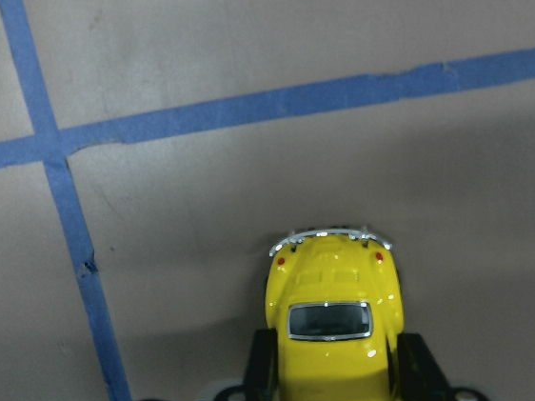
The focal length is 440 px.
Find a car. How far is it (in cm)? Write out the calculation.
Position in the image: (334, 310)
Opposite edges: (268, 327), (403, 327)
Size in the image = 403 - 268 = 135 px
Real size ≈ 4.2 cm
Distance from the camera = focal length × real size / size in the image = 440 × 4.2 / 135 = 13.7 cm
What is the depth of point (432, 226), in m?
0.153
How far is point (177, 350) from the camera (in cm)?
18.0
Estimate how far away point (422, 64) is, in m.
0.143
